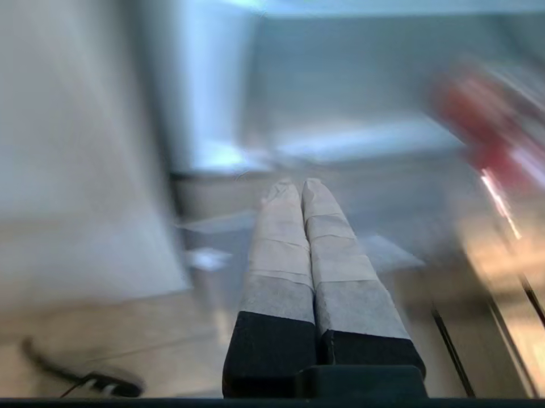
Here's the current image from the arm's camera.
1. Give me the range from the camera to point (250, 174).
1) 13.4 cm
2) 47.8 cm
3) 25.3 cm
2) 47.8 cm
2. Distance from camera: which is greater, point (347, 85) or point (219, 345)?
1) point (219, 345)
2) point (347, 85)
1) point (219, 345)
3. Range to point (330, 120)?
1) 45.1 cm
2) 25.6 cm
1) 45.1 cm
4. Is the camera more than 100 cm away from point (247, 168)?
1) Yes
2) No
2) No
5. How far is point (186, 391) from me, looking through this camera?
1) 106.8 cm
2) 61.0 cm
1) 106.8 cm
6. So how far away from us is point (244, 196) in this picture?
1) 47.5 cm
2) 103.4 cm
1) 47.5 cm
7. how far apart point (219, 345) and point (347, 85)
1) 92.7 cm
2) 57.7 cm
1) 92.7 cm
